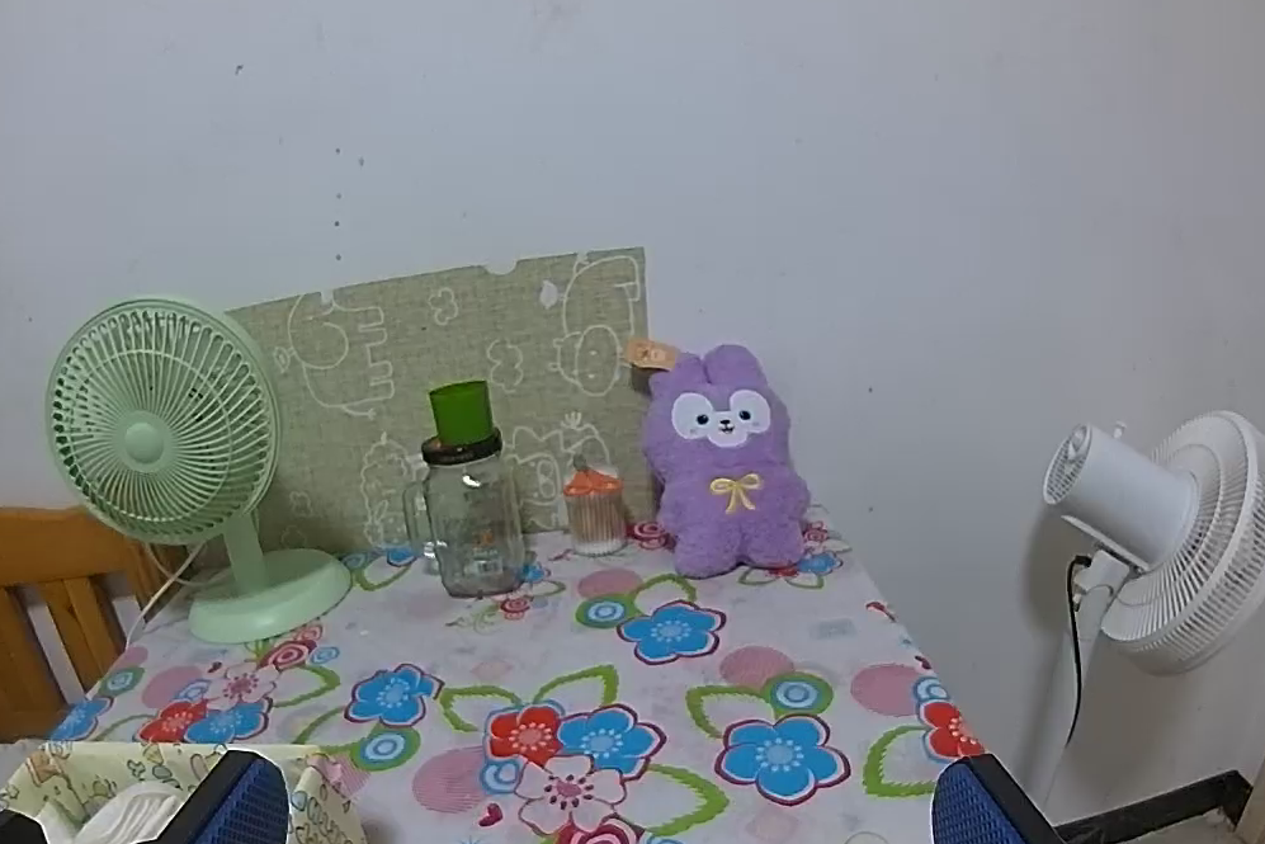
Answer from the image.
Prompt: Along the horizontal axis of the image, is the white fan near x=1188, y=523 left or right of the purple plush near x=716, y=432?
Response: right

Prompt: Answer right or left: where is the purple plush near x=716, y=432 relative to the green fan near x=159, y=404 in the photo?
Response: right

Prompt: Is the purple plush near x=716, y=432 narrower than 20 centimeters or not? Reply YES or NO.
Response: YES

